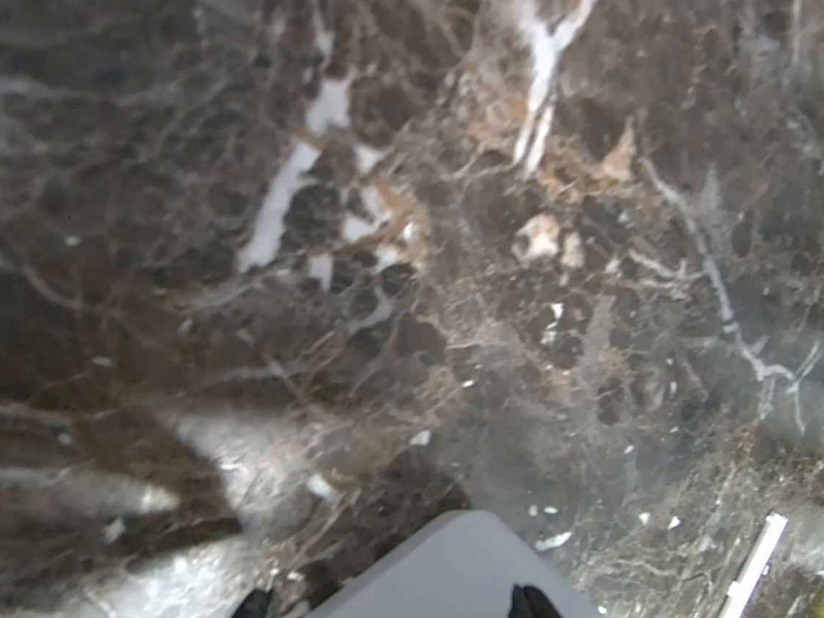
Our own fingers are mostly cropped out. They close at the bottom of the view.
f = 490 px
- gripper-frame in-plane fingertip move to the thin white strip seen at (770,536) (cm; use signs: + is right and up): (22.6, -14.2)
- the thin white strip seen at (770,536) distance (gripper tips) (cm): 30.3
